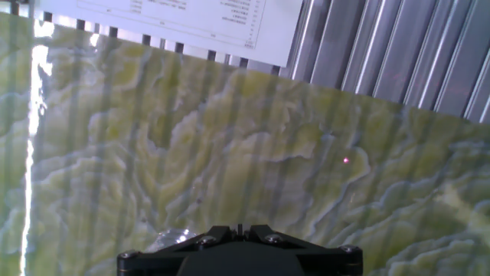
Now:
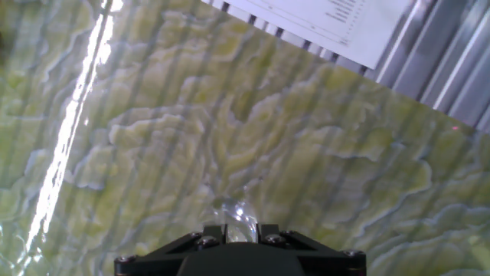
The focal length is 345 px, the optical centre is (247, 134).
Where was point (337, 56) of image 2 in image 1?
[246, 60]
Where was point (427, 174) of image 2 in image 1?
[364, 159]
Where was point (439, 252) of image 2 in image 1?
[392, 232]
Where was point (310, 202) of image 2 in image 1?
[256, 213]
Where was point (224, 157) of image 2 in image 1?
[155, 189]
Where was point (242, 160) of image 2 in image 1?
[175, 188]
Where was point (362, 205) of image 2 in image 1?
[308, 204]
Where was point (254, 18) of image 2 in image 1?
[148, 37]
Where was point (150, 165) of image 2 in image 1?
[79, 215]
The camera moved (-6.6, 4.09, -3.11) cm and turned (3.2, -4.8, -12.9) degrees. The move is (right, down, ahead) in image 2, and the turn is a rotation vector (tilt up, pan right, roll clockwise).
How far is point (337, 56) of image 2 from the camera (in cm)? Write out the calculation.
Match in image 1: (246, 60)
Lens distortion: small
With the camera's turn undone = (246, 60) rotated by (-3.2, 4.8, 12.9) degrees = (289, 84)
Shift in x = 289 - 337 = -48 px
Pixels from centre = 289 - 247 = 42 px
Depth = (focal length × move right - pixels from centre × move ahead) / shift = (345 × (-6.6) - 42 × (-3.11)) / (-48) = (-2277 - (-130.62)) / (-48) = -2146.38 / (-48) = 44.7 cm
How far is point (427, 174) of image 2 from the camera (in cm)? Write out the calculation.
Match in image 1: (364, 159)
Lens distortion: small
With the camera's turn undone = (364, 159) rotated by (-3.2, 4.8, 12.9) degrees = (387, 209)
Shift in x = 387 - 427 = -40 px
Pixels from centre = 387 - 247 = 140 px
Depth = (focal length × move right - pixels from centre × move ahead) / shift = (345 × (-6.6) - 140 × (-3.11)) / (-40) = (-2277 - (-435.4)) / (-40) = -1841.6 / (-40) = 46.0 cm
